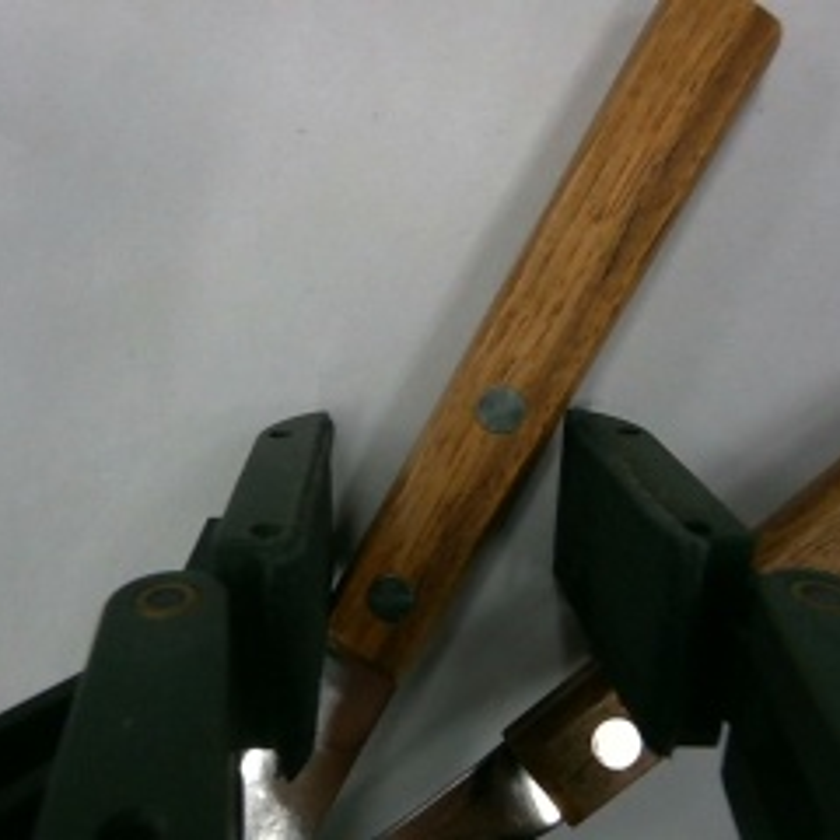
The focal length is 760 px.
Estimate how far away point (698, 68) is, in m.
0.094
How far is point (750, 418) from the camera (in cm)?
10.7
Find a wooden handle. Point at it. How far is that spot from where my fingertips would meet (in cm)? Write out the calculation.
Where the fingertips would meet: at (449, 470), depth ≈ 11.4 cm
Wooden handle: at (708, 43), depth ≈ 9.4 cm
Forward = object depth - fingertip depth = 9.4 - 11.4 = -2.0 cm
Right of the fingertips ≈ 3.1 cm
Down from the fingertips ≈ -5.4 cm
Distance = sqrt(forward^2 + right^2 + down^2) = sqrt((-2.0)^2 + 3.1^2 + (-5.4)^2) = 6.5 cm
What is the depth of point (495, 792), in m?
0.093
